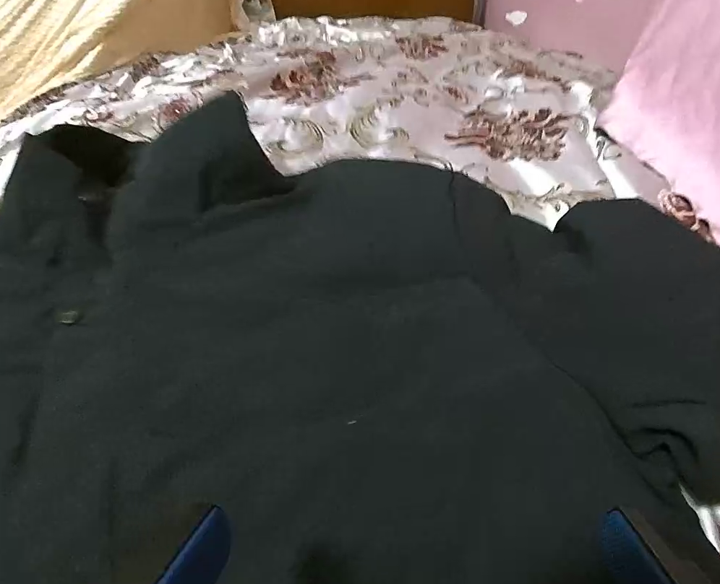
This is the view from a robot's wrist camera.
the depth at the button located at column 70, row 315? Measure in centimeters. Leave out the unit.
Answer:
21.8
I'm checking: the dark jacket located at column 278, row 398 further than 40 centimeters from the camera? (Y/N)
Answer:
N
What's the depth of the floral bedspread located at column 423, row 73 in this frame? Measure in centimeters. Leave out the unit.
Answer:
67.1
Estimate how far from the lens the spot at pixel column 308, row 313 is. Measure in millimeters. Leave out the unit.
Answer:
203
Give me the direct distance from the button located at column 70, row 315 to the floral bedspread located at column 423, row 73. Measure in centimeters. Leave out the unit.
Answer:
64.0
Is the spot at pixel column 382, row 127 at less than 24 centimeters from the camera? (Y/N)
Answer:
N
